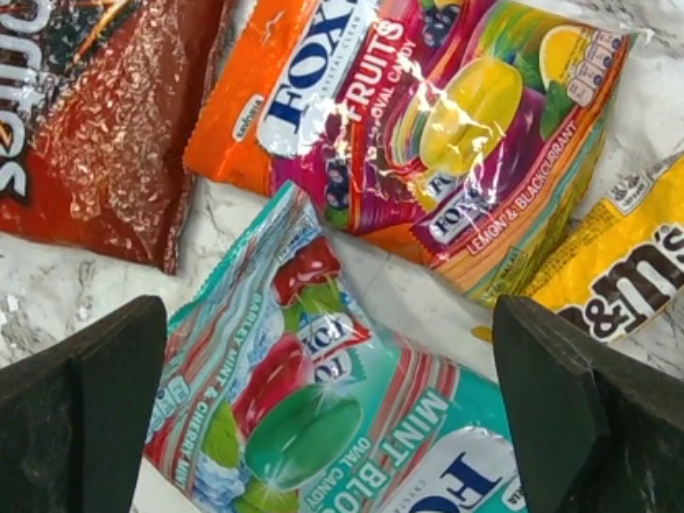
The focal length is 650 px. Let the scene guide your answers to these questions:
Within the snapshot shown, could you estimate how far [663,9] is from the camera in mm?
282

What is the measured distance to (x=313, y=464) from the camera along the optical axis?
24.9 cm

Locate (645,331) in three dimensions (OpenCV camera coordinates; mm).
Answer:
(128, 32, 270)

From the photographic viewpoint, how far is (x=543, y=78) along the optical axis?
0.834 feet

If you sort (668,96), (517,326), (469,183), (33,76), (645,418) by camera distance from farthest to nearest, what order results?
(33,76) → (668,96) → (469,183) → (517,326) → (645,418)

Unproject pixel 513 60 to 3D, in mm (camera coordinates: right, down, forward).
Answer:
(70, -80, 257)

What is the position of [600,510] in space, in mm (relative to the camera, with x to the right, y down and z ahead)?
(35, 35, 89)

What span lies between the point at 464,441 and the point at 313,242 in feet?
0.309

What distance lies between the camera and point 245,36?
29.0 centimetres

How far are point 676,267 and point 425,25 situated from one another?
13.8 centimetres

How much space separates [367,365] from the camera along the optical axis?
23.9 cm

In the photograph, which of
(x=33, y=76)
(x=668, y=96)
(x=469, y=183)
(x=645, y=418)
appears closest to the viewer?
(x=645, y=418)

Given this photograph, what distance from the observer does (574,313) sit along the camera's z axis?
243 mm

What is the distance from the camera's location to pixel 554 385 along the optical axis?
105 mm

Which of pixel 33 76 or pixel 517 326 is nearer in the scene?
pixel 517 326

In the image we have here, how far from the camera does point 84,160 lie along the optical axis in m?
0.294

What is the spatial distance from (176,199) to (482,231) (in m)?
0.138

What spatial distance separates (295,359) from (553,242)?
0.115 m

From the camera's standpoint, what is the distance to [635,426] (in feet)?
0.256

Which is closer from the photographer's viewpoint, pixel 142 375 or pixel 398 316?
pixel 142 375

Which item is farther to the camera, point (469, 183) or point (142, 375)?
point (469, 183)

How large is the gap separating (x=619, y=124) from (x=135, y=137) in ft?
0.708

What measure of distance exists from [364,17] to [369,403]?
15.9cm
